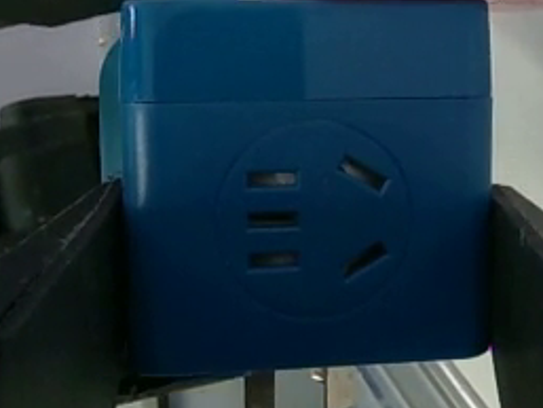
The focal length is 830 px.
Give me the range from the camera to the dark blue socket cube. [millimeters] No need to be exact.
=> approximately 127 mm
The dark blue socket cube — how wide is it in reality in millimeters? No need to be exact.
=> approximately 56 mm
